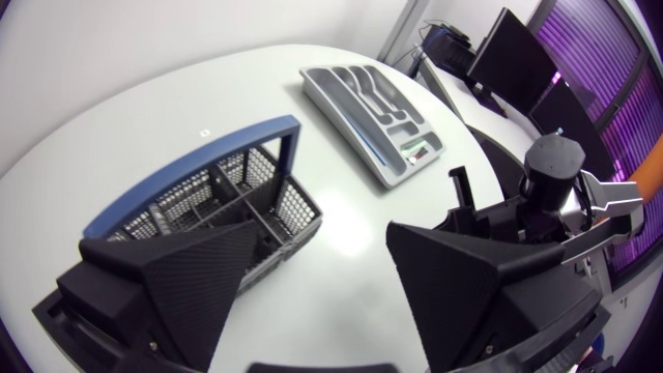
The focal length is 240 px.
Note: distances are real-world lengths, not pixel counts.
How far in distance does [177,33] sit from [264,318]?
641 millimetres

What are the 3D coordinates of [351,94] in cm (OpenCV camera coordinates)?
(7.3, -18.0, 54.7)

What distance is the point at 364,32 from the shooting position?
1014 mm

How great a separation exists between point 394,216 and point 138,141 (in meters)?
0.530

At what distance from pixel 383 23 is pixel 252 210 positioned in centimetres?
122.6

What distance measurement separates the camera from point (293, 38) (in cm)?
76.7

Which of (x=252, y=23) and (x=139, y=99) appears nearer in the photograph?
(x=139, y=99)

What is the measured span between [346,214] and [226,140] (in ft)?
0.956

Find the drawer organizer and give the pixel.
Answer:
(342,116)

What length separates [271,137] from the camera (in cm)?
19.1

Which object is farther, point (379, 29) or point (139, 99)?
point (379, 29)

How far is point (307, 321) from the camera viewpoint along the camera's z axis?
285mm

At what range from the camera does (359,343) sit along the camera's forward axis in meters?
0.282

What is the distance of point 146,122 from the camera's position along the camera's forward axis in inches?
15.17

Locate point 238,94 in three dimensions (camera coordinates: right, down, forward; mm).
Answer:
(-195, -175, 509)

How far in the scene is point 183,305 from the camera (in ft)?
0.166

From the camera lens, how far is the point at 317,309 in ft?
0.987

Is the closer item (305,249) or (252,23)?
(305,249)
